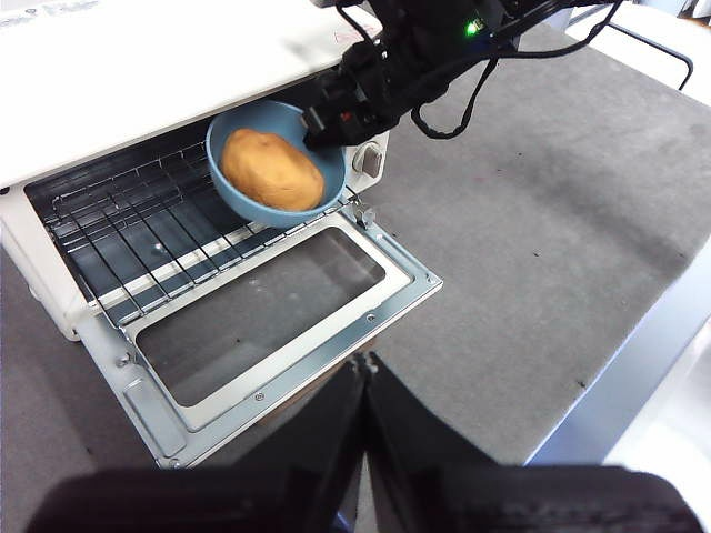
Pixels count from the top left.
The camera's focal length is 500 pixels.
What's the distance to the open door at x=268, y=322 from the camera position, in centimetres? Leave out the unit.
49.7
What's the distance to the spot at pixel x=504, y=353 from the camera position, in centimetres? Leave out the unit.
49.8
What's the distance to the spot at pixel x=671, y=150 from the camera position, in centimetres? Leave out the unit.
74.3
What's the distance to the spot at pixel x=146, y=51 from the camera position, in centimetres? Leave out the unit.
39.8
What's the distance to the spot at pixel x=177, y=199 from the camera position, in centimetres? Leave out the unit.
54.0
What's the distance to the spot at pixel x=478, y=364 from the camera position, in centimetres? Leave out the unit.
48.7
